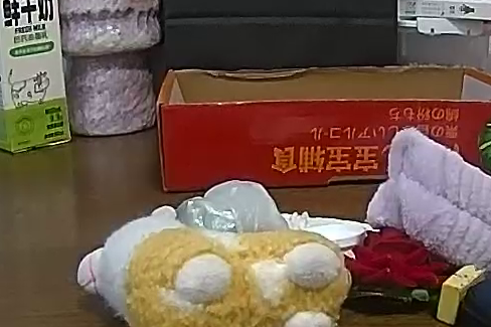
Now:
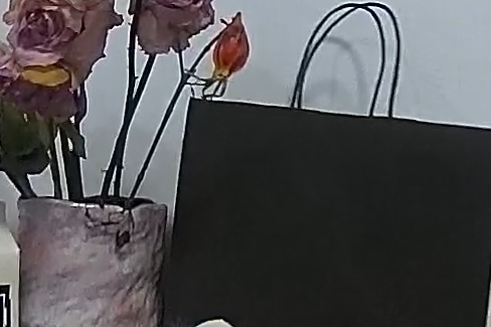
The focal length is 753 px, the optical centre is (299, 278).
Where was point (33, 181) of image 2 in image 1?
out of view
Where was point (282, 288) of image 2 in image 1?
out of view
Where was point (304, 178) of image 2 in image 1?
out of view
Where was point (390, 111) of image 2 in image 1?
out of view
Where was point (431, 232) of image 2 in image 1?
out of view
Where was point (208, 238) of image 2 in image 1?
out of view
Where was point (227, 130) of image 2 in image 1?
out of view
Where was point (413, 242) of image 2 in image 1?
out of view
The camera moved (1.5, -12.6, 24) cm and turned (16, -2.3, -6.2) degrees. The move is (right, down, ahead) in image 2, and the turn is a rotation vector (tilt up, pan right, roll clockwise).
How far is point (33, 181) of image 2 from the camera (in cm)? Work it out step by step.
Match in image 1: out of view, so can't triangulate
Depth by eye ≈ 57.8 cm
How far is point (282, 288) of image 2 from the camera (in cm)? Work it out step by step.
Match in image 1: out of view, so can't triangulate
Depth by eye ≈ 58.2 cm
